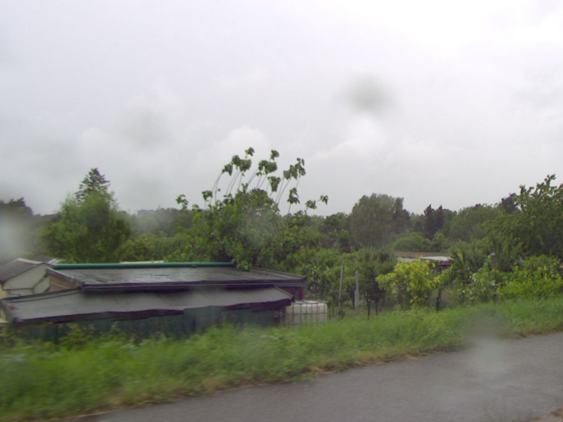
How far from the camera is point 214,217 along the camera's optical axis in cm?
1818

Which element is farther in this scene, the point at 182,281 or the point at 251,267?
the point at 251,267

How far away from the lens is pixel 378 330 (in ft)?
24.0

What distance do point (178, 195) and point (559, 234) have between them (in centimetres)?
2279

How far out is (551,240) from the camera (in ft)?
104

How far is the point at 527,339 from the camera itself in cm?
802

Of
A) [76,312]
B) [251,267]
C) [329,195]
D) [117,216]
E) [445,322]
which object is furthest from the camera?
[329,195]

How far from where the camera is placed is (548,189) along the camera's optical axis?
31.8 meters

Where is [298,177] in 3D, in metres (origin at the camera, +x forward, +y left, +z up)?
(19.29, -0.57, 1.07)

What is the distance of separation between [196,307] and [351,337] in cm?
537

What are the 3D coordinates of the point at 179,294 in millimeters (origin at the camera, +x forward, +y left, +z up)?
(12475, 2160, -1720)

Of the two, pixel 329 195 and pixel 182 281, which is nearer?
pixel 182 281

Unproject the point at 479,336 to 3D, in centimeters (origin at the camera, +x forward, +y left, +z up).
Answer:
(774, -278, -168)

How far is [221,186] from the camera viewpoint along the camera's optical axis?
18.7 meters

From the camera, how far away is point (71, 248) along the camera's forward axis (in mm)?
19021

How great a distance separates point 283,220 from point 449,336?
33.5 ft

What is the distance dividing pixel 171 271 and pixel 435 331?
851 centimetres

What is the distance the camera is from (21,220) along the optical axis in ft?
268

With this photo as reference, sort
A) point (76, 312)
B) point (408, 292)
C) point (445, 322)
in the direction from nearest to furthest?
point (445, 322) → point (76, 312) → point (408, 292)

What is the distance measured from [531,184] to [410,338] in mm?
30878

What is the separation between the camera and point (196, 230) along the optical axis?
59.7 ft

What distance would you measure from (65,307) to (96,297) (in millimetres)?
725
